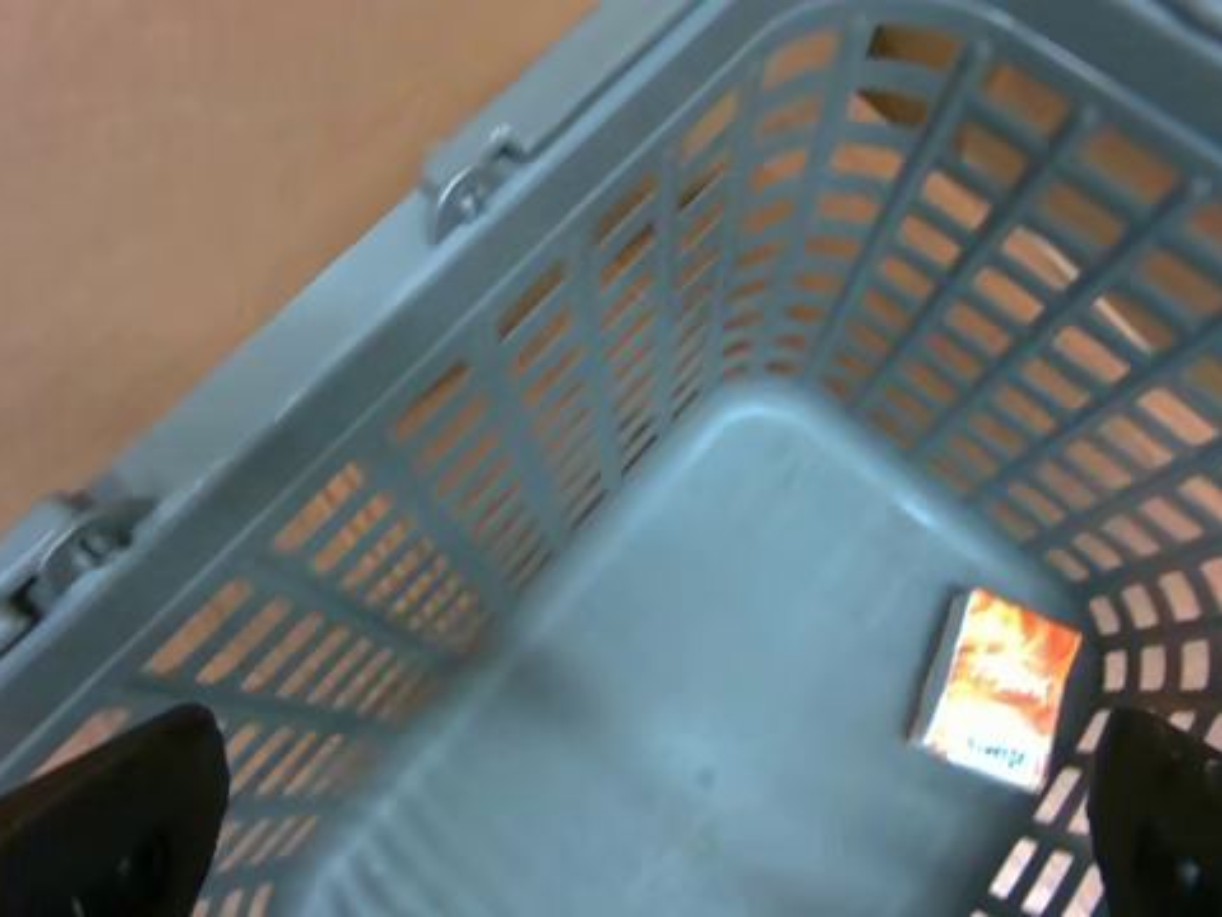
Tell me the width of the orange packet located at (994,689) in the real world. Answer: ~5.6 cm
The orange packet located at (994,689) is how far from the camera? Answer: ~36.5 cm
